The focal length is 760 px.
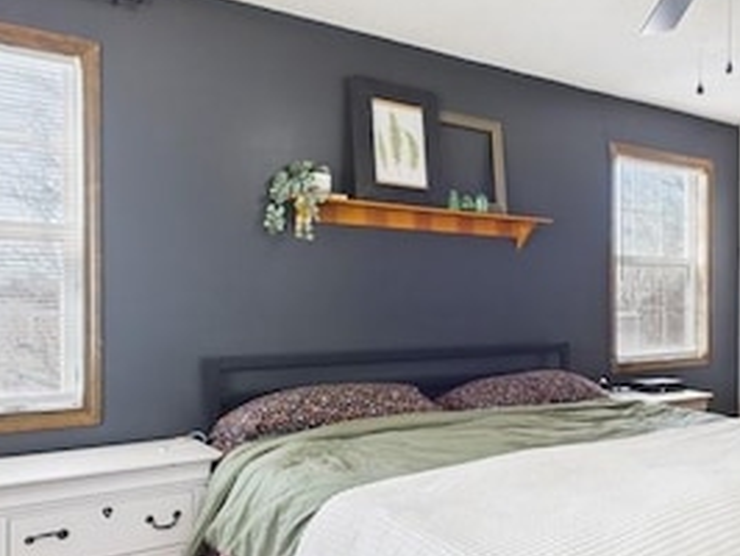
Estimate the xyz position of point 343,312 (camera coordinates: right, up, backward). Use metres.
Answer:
(-0.09, -0.17, -3.74)

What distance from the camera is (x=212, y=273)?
11.3ft

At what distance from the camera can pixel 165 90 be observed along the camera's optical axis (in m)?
3.36

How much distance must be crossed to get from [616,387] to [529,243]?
107 centimetres

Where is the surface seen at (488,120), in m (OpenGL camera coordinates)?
(0.68, 0.86, -4.15)

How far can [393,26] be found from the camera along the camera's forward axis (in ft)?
12.0

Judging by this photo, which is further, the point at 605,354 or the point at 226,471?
the point at 605,354

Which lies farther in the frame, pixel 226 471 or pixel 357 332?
pixel 357 332

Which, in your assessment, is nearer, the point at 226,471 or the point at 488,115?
the point at 226,471

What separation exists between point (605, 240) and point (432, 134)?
1377mm

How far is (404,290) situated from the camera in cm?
390

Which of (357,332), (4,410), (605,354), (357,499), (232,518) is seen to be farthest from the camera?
(605,354)

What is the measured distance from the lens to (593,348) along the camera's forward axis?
4489 mm

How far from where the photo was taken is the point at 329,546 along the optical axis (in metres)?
2.04

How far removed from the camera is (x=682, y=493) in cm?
190

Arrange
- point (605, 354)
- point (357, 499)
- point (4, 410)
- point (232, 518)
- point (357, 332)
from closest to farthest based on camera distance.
1. point (357, 499)
2. point (232, 518)
3. point (4, 410)
4. point (357, 332)
5. point (605, 354)

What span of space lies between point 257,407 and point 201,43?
1.56m

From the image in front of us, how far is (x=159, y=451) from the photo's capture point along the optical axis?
301 cm

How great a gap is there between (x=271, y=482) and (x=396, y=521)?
73 centimetres

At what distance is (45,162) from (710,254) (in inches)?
159

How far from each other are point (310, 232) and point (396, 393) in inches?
33.0

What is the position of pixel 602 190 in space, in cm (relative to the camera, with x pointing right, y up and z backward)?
(147, 54, -455)

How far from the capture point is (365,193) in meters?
3.70
